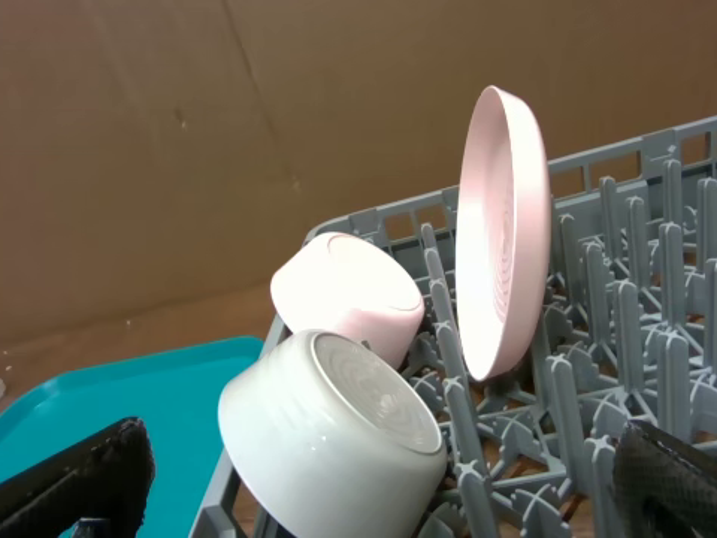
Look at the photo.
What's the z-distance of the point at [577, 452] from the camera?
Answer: About 25.3 cm.
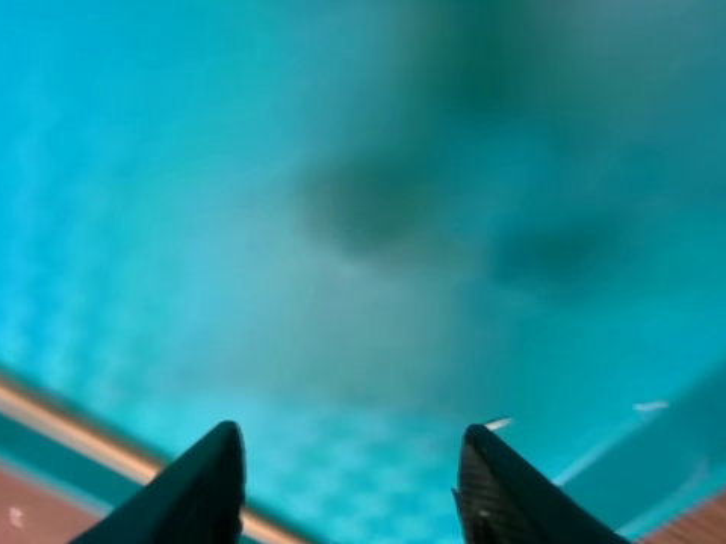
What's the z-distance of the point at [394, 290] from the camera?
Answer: About 12.4 cm.
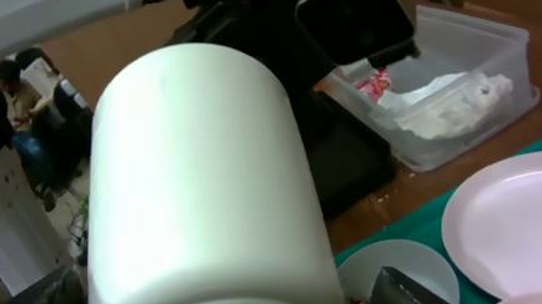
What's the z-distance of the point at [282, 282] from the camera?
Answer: About 7.7 cm.
